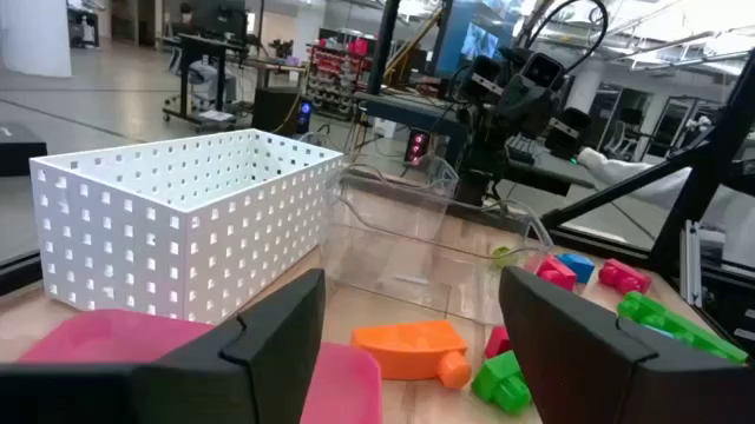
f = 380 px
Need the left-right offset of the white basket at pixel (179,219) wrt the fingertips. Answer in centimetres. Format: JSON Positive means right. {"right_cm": -14.8}
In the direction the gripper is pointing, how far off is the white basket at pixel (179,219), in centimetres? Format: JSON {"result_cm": 14.5}
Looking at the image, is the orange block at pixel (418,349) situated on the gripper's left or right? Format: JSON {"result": "right"}
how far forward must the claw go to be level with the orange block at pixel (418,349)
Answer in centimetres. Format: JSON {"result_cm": 16.3}
